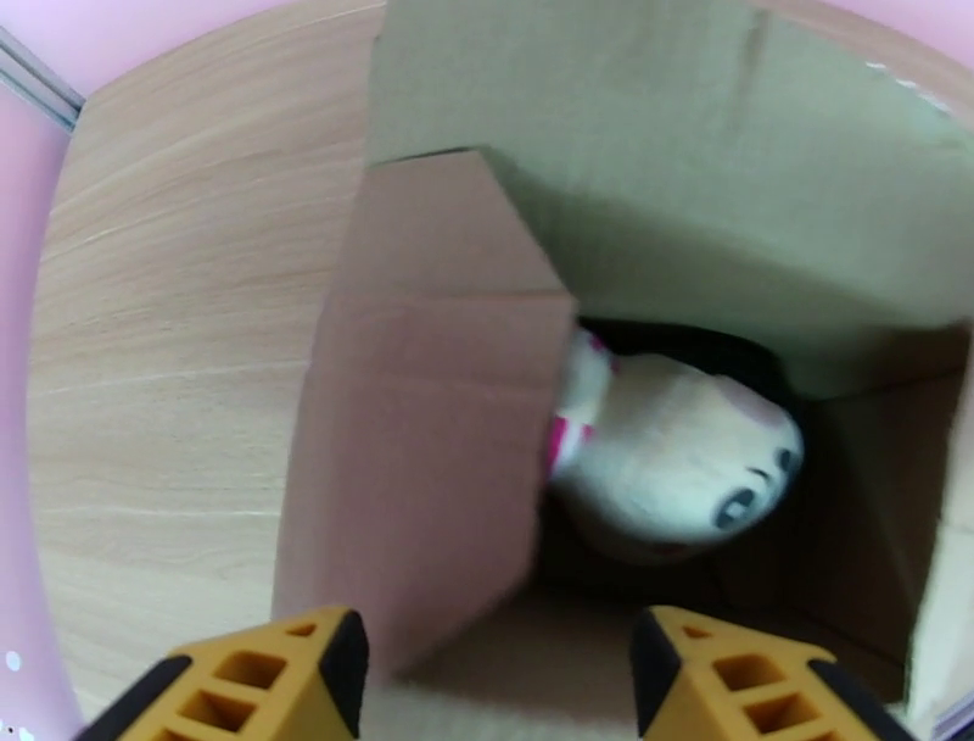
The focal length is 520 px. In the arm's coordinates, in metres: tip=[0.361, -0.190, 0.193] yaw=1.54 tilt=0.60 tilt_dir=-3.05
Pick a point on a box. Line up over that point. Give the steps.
Box: pixel (711, 168)
Going straight down, the gripper lands at: (523, 507)
Offset right in the picture ~ 0.052 m
Offset up in the picture ~ 0.104 m
Picture right, in the arm's axes = (cos(yaw), sin(yaw)) = (cos(1.54), sin(1.54)) = (0.031, 1.000)
Picture up, in the arm's axes = (-sin(yaw), cos(yaw)) = (-1.000, 0.031)
Move = offset right * picture right + offset up * picture up = 0.052 * (0.031, 1.000) + 0.104 * (-1.000, 0.031) = (-0.102, 0.055) m
Goal = tip + move = (0.361, -0.190) + (-0.102, 0.055) = (0.259, -0.135) m
Distance to move = sqrt((-0.102)**2 + 0.055**2) = 0.116 m
Lined up already (within 0.02 m)? 0.116 >= 0.02, so no
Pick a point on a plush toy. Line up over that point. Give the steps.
Plush toy: pixel (671, 456)
Going straight down, the gripper lands at: (523, 507)
Offset right in the picture ~ 0.052 m
Offset up in the picture ~ 0.031 m
Picture right, in the arm's axes = (cos(yaw), sin(yaw)) = (cos(1.54), sin(1.54)) = (0.031, 1.000)
Picture up, in the arm's axes = (-sin(yaw), cos(yaw)) = (-1.000, 0.031)
Move = offset right * picture right + offset up * picture up = 0.052 * (0.031, 1.000) + 0.031 * (-1.000, 0.031) = (-0.029, 0.053) m
Goal = tip + move = (0.361, -0.190) + (-0.029, 0.053) = (0.332, -0.137) m
Distance to move = sqrt((-0.029)**2 + 0.053**2) = 0.060 m
Lined up already (within 0.02 m)? 0.060 >= 0.02, so no
